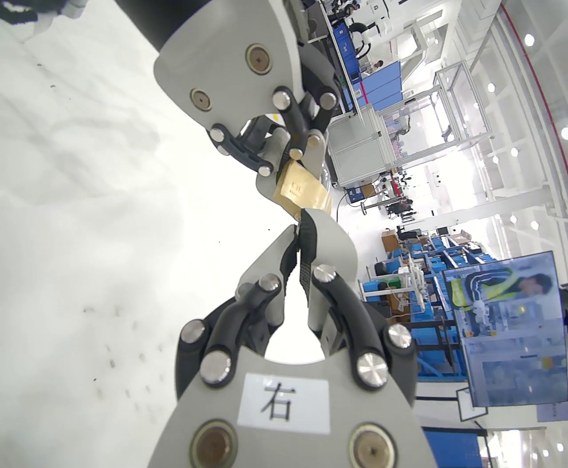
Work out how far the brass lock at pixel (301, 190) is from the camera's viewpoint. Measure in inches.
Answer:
6.4 inches, roughly.
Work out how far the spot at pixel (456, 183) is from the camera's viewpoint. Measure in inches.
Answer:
209.4 inches, roughly.
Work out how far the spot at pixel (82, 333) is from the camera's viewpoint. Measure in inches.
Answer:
6.3 inches, roughly.
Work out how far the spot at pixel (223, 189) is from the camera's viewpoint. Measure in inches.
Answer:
13.5 inches, roughly.
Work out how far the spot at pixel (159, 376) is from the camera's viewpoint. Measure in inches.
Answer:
7.7 inches, roughly.
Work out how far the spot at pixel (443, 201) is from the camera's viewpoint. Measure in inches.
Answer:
217.0 inches, roughly.
